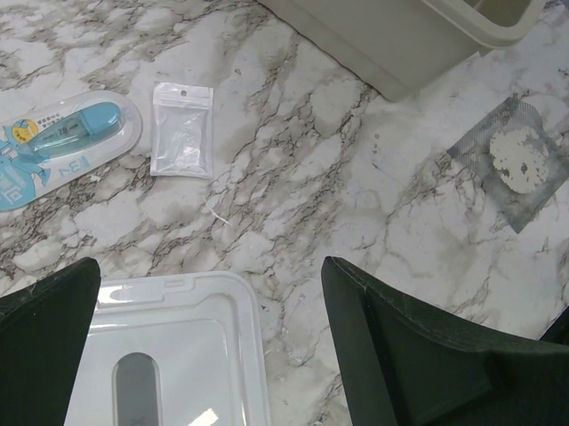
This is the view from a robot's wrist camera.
Question: Would moving the gripper right in the camera's view bring it closer to the lid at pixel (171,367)?
Answer: no

Question: Reading the photo as a north-up map, which of the lid or the blue correction-tape pack would you reach first when walking in from its northern edge?
Answer: the blue correction-tape pack

Question: A scan reads the image's pixels row by row starting from the bottom. Which does it reach first, the lid or the blue correction-tape pack?
Answer: the lid

Question: If the robot exchanged the positions of the blue correction-tape pack and the lid, would the blue correction-tape pack appear on the left or right of the lid?
Answer: right

